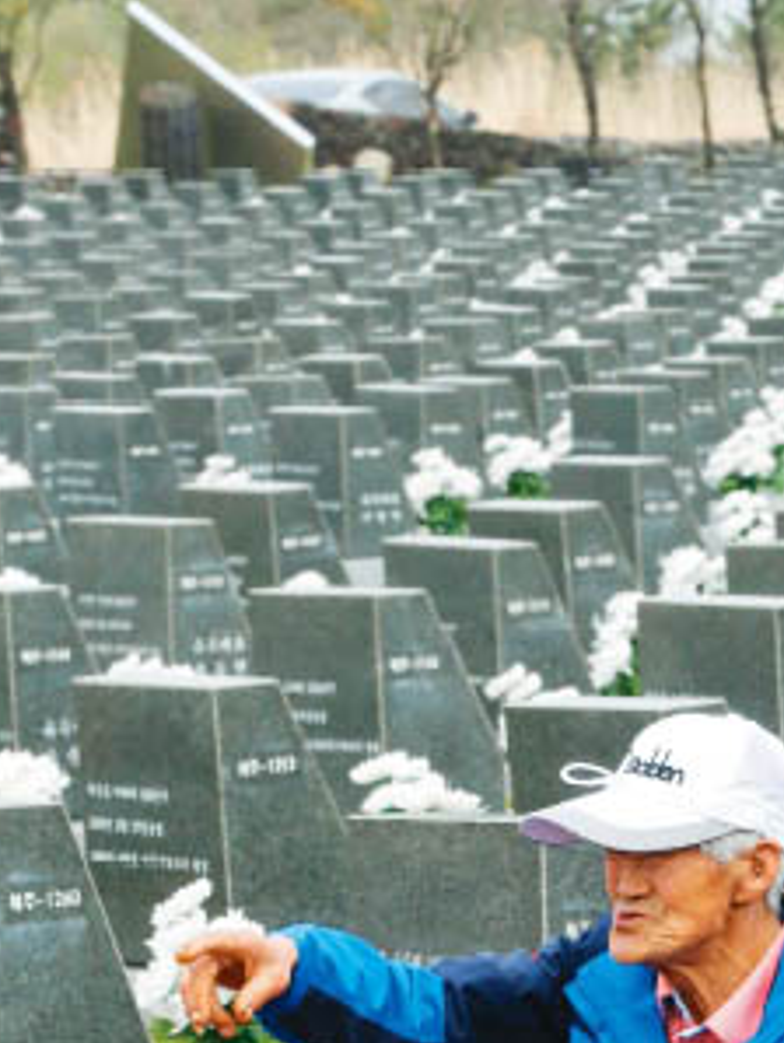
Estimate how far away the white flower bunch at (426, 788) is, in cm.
1228.9
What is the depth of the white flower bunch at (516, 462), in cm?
2493.8
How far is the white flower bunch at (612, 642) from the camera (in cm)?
1709.4
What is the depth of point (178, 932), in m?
12.125
